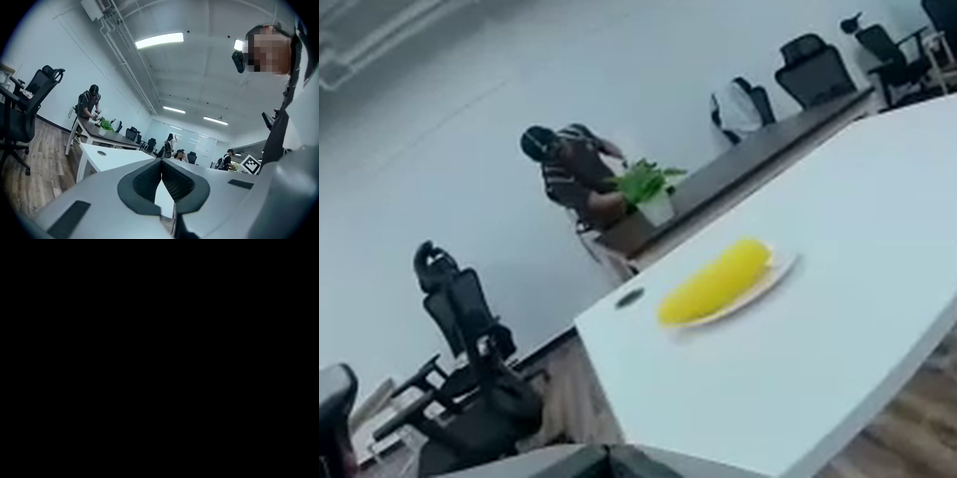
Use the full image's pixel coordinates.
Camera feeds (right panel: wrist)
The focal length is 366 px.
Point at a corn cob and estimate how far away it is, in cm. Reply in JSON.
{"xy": [715, 282], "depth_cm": 42.9}
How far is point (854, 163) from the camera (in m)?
0.604
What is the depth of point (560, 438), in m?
1.695
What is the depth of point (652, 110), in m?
2.988
